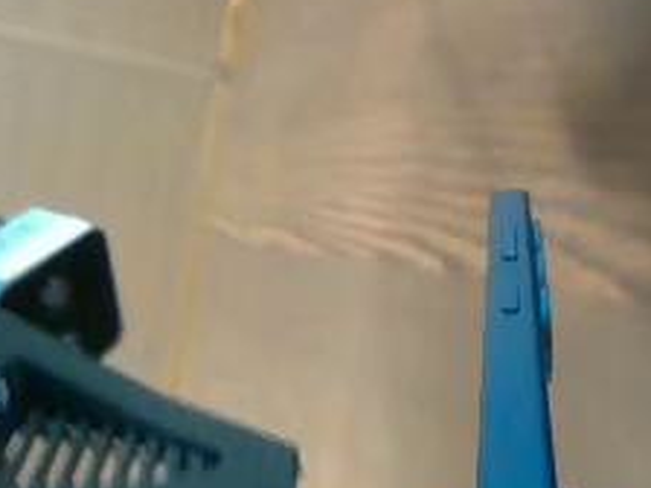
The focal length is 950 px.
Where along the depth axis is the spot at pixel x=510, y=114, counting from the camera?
The camera's distance to the spot at pixel x=510, y=114 comes out to 15.9 inches.
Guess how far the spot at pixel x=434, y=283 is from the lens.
From the lens, the spot at pixel x=434, y=283 is about 17.5 inches away.
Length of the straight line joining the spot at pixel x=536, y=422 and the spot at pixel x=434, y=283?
In the real scene, the spot at pixel x=536, y=422 and the spot at pixel x=434, y=283 are separated by 13.8 inches, point to point.
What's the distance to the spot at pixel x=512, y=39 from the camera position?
The scene depth at the spot at pixel x=512, y=39 is 16.2 inches.
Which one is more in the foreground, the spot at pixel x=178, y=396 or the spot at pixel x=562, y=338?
Of the spot at pixel x=178, y=396 and the spot at pixel x=562, y=338, the one in front from the camera's view is the spot at pixel x=562, y=338.
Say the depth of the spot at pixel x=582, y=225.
In this image, the depth of the spot at pixel x=582, y=225 is roughly 13.5 inches.
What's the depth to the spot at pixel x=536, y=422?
The distance between the lens and the spot at pixel x=536, y=422 is 3.7 inches.
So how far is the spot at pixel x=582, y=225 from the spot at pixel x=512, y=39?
The direct distance between the spot at pixel x=582, y=225 and the spot at pixel x=512, y=39 works out to 4.2 inches.
